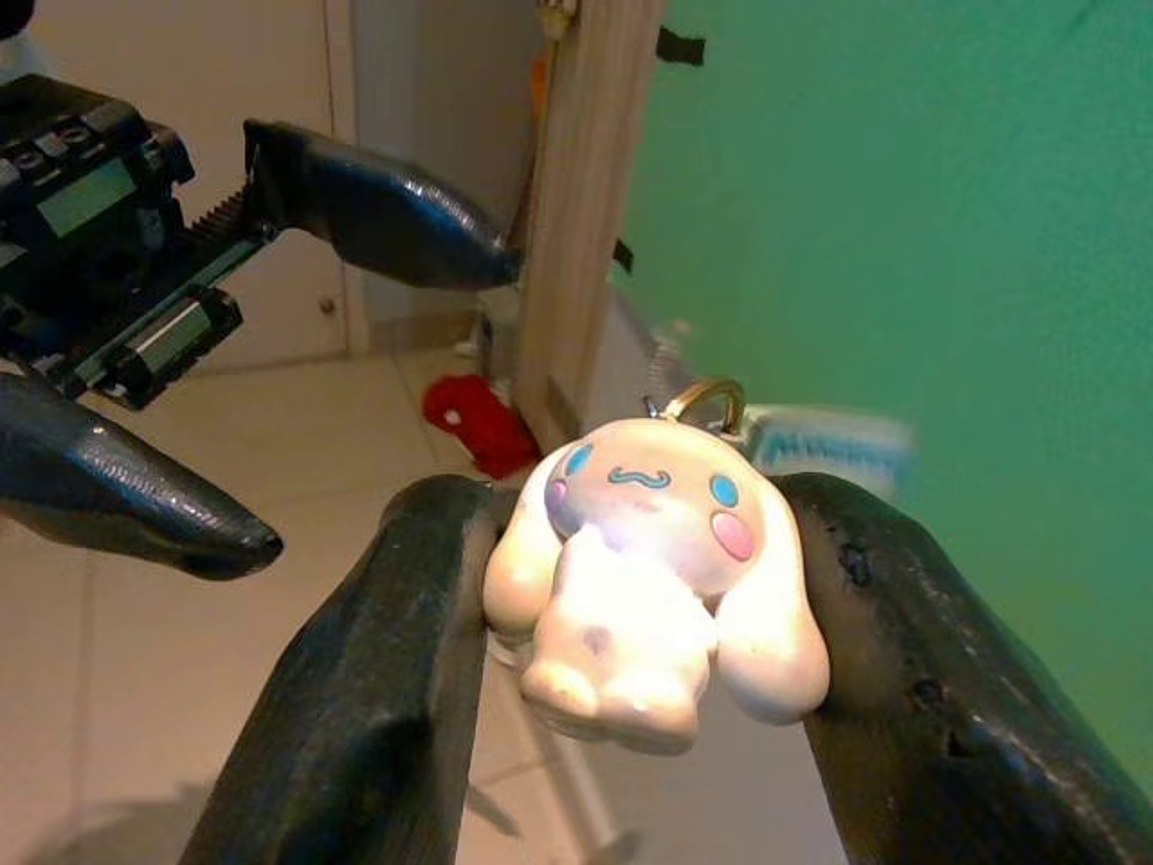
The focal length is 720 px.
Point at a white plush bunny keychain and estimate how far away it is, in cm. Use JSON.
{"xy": [645, 559], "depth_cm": 7.6}
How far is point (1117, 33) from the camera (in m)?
0.23
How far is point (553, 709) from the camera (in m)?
0.07
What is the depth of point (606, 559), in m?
0.08
